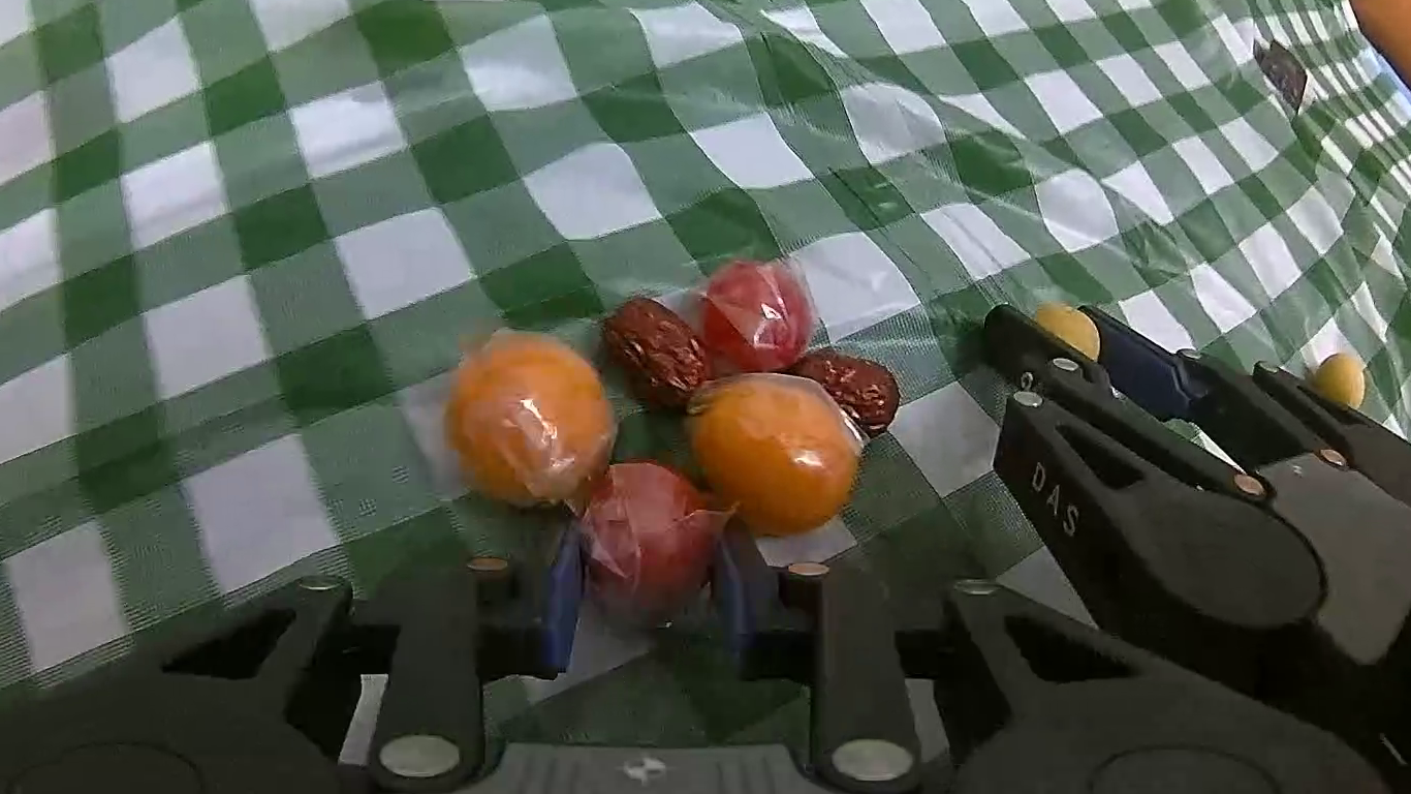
> How wide does the hand have to open to take the wrapped orange fruit seen at (530,417) in inches? Tell me briefly.
I'd estimate 1.5 inches.
> What's the camera's distance to the wrapped red fruit seen at (649,546) in inches? Tell me briefly.
The camera is 5.5 inches from the wrapped red fruit seen at (649,546).
> Is it the green checked cloth seen at (571,19) or the wrapped orange fruit seen at (530,417) that's closer to the camera? Tell me briefly.
That's the wrapped orange fruit.
